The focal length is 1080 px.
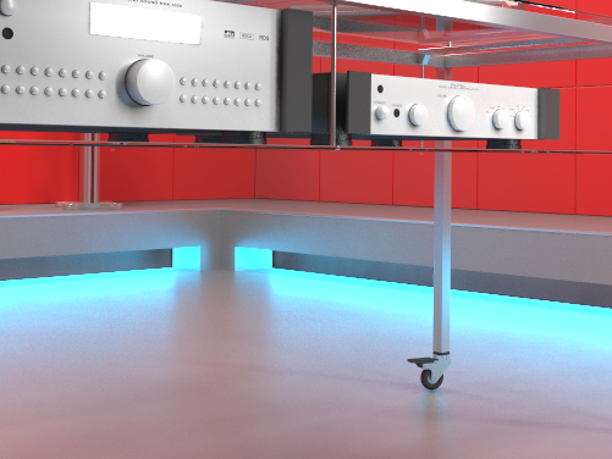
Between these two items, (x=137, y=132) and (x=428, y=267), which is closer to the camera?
(x=137, y=132)

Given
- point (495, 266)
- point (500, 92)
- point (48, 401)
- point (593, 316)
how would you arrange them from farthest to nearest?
point (495, 266) → point (593, 316) → point (48, 401) → point (500, 92)

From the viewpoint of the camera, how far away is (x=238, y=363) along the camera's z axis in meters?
2.50

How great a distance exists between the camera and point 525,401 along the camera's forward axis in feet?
6.86

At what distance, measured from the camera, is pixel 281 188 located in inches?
216

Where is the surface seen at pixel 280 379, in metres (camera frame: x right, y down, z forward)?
(-0.05, 0.31, 2.32)

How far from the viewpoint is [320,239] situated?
4.08 metres

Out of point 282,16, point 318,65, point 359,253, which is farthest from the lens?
point 318,65

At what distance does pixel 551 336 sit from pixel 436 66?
100 centimetres

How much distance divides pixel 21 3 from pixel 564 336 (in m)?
2.08

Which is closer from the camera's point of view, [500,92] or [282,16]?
[282,16]

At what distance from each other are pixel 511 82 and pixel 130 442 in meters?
2.92

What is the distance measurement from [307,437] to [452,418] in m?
0.29

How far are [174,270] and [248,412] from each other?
253 centimetres

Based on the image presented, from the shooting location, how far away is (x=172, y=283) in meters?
4.05

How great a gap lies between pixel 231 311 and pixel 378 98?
79.8 inches

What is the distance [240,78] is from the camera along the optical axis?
3.99 feet

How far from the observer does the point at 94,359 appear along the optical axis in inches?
101

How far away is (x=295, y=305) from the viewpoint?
136 inches

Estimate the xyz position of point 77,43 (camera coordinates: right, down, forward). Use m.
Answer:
(-0.22, -0.18, 1.09)

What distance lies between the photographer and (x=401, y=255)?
3.76m

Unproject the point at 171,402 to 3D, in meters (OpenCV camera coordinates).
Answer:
(-0.25, 0.32, 2.12)

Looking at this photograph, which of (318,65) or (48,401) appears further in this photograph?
(318,65)
